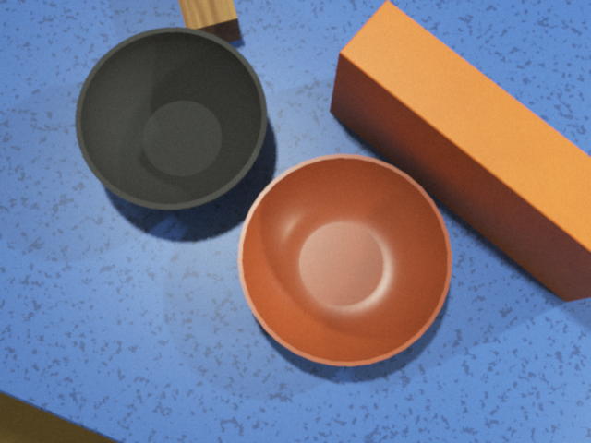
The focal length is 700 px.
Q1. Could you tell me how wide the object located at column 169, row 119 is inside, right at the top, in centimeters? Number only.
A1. 13

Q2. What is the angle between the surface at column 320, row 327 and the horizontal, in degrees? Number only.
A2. 39

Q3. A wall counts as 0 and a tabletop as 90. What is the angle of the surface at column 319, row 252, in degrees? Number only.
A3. 90

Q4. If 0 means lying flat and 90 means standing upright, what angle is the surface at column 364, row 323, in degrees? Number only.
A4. 36

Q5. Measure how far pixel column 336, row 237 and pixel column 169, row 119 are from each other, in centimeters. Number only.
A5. 16

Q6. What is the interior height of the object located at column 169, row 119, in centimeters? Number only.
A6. 5

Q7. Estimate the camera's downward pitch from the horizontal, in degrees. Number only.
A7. 79

